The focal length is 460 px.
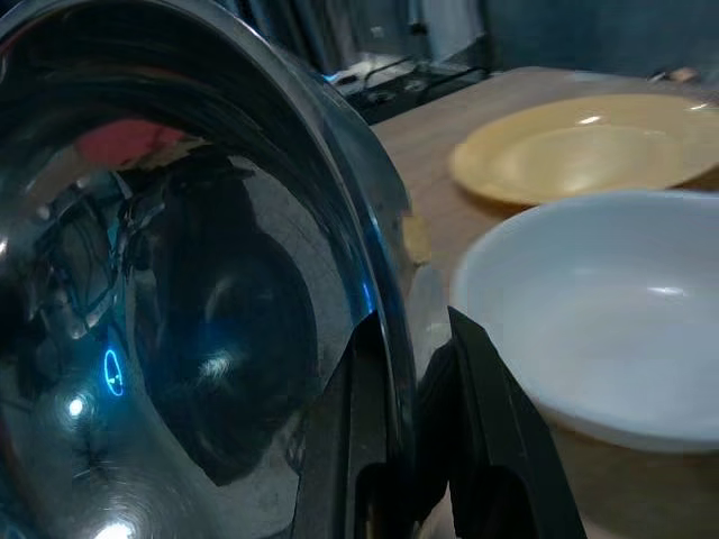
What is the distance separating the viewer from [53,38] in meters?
0.10

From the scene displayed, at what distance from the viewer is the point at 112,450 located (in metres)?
0.15

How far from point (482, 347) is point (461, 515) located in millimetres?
26

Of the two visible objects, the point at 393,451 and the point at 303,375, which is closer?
the point at 393,451

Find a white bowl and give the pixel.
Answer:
(594, 316)

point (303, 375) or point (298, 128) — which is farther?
point (303, 375)

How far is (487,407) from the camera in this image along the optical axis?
0.07m

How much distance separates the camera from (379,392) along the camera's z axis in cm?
7.0

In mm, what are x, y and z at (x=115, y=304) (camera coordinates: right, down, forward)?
(-80, 13, 150)

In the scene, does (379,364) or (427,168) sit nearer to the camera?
(379,364)

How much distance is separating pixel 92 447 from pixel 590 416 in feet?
0.51

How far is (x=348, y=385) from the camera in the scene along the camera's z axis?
70mm

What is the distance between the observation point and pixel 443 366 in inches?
2.91

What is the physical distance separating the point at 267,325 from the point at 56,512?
9.1cm

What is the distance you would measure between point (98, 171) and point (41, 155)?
0.65 inches

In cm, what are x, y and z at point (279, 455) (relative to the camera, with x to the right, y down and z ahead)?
(-2.2, 5.1, 12.3)

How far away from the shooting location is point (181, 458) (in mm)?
139

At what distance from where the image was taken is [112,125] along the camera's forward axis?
0.13 m
